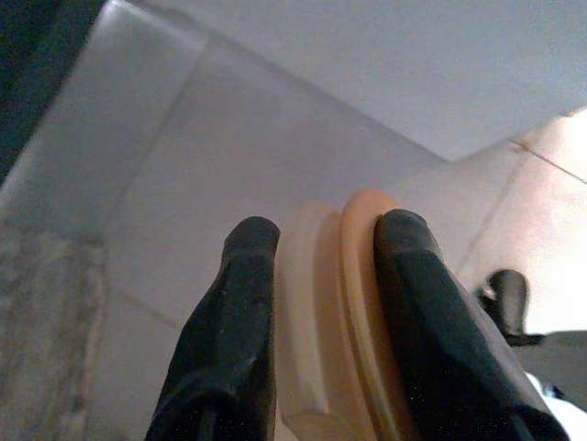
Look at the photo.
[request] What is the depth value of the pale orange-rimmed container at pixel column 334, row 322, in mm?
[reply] ~70 millimetres.
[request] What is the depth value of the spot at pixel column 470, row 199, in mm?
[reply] ~613 millimetres.
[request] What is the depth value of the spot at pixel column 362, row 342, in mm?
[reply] ~66 millimetres.
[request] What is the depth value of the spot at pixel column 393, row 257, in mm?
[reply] ~73 millimetres.
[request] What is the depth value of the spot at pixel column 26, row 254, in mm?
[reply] ~550 millimetres.
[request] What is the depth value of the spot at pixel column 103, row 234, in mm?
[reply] ~599 millimetres.
